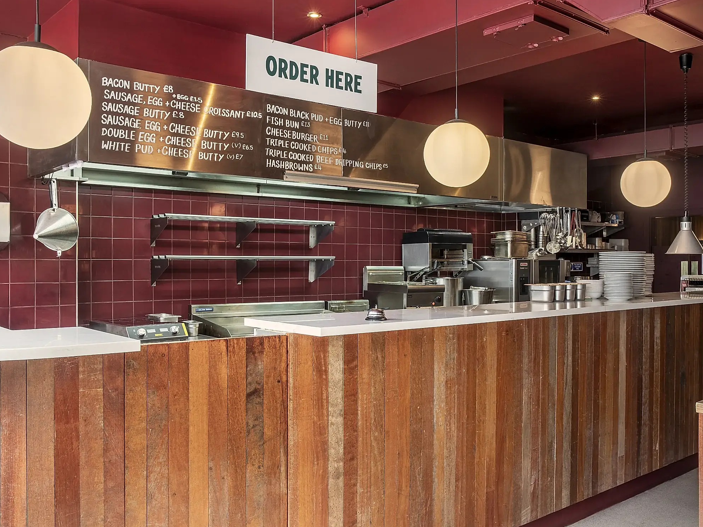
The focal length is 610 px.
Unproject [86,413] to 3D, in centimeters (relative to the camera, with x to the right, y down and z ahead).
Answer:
(-95, 54, 222)

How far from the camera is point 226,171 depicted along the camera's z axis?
4241 mm

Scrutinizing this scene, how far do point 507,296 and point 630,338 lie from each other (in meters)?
2.39

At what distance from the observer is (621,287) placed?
4.21 metres

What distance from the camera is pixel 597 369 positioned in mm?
3652

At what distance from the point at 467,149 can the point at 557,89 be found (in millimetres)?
3631

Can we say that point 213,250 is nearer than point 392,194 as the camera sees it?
Yes

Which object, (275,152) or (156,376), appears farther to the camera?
(275,152)

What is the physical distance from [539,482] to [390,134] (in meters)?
3.02

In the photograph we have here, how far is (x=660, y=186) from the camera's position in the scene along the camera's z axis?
180 inches

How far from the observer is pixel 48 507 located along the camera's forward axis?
216cm

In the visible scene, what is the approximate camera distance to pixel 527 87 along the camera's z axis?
20.6 feet

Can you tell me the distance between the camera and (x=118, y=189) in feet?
14.4

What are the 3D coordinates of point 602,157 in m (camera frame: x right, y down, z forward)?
(3.33, -1.41, 7.94)

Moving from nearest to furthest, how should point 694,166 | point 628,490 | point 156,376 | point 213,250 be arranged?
point 156,376 → point 628,490 → point 213,250 → point 694,166

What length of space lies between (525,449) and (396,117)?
3.24 m

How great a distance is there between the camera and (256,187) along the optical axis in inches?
193

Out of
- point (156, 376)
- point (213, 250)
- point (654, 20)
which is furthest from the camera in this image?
point (213, 250)

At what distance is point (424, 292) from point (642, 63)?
2.91 meters

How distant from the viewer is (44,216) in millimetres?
3862

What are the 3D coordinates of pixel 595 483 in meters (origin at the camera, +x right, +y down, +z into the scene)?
(1.49, 1.35, 3.65)

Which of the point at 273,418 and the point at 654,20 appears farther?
the point at 654,20

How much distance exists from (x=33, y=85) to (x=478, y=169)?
216 centimetres
